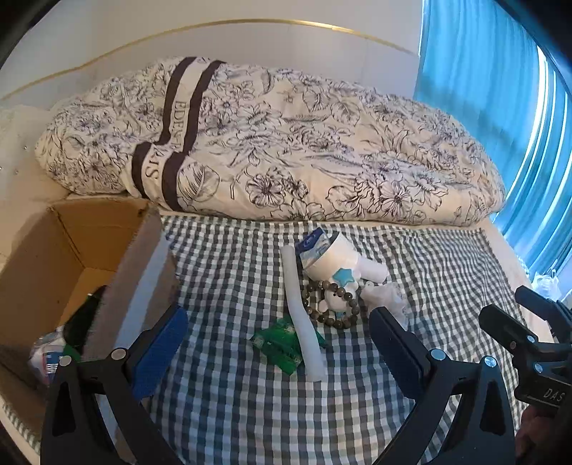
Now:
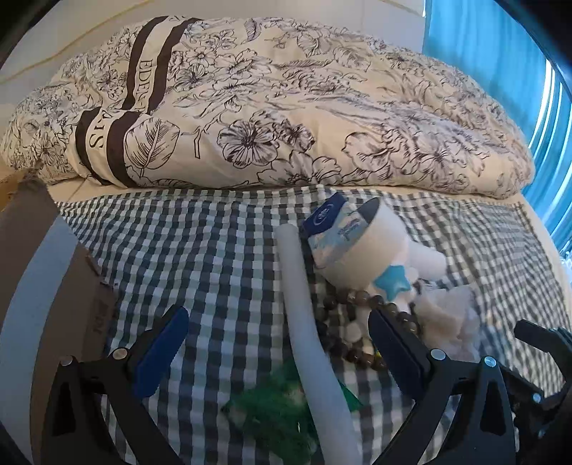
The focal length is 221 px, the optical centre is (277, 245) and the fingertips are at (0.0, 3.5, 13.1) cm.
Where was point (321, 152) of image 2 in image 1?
[312, 200]
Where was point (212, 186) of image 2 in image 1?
[240, 217]
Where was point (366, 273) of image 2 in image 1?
[327, 271]
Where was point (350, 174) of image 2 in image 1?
[330, 214]
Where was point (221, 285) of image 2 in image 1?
[249, 277]
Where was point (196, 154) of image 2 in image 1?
[231, 196]
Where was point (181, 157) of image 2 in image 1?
[221, 197]
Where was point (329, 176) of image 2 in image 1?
[316, 215]
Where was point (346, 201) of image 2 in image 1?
[323, 233]
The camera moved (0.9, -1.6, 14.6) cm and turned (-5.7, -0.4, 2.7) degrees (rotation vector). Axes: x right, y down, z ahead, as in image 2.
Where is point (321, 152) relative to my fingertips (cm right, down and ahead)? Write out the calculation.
Same point in image 1: (312, 200)
Lens distortion: too large to triangulate
Depth by eye ≈ 24.0 cm
Right of the camera ≈ 5.2 cm
Down from the camera ≈ -10.9 cm
From the fingertips = (right, down, depth) - fingertips = (5.2, -10.9, 24.0) - (0.0, 3.5, 13.1) = (5.2, -14.4, 10.9) cm
Would closing now pinch that exact spot? no
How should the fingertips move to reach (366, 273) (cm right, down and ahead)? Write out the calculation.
Same point in image 1: (327, 271)
Lens distortion: too large to triangulate
Depth by eye ≈ 14.1 cm
Right of the camera ≈ 6.1 cm
Down from the camera ≈ 1.9 cm
From the fingertips = (right, down, depth) - fingertips = (6.1, 1.9, 14.1) - (0.0, 3.5, 13.1) = (6.1, -1.6, 1.0) cm
Would closing now pinch that exact spot? no
